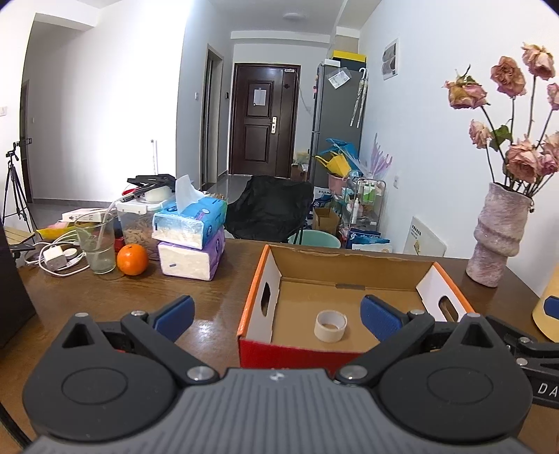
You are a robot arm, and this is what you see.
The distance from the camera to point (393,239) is 177 cm.
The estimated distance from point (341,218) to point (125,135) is 248 cm.
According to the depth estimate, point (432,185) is 128 cm from the camera.
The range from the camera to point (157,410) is 4 cm.
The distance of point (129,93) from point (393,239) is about 296 cm.
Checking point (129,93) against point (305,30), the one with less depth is point (129,93).
